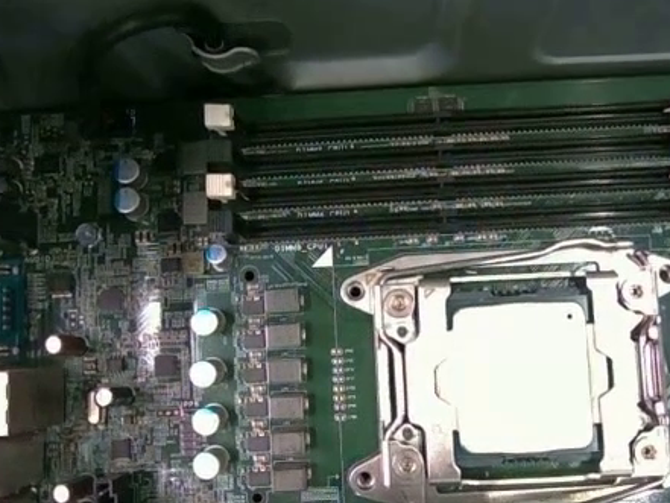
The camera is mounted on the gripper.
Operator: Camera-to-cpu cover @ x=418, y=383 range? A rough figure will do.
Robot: About 170 mm.
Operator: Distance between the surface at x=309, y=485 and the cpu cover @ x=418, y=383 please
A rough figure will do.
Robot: About 45 mm.
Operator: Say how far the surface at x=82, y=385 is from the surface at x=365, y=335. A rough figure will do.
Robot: About 87 mm.
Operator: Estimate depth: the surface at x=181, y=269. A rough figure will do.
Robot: About 187 mm.
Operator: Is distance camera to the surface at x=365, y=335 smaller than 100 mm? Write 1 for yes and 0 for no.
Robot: 0
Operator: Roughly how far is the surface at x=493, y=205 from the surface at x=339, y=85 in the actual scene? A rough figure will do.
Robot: About 61 mm.
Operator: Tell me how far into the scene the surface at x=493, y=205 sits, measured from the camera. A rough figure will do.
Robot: About 182 mm.
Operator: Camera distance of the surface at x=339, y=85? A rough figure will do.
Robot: About 194 mm.
